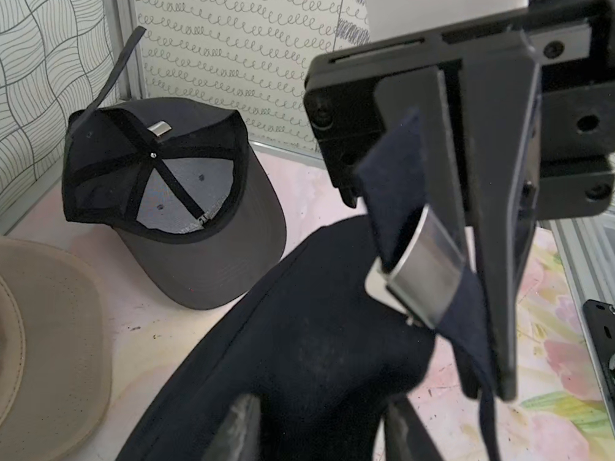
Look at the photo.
From the lens, the black cap located at [164, 172] is about 56.2 centimetres away.
The black cap located at [164, 172] is approximately 19.8 centimetres in width.
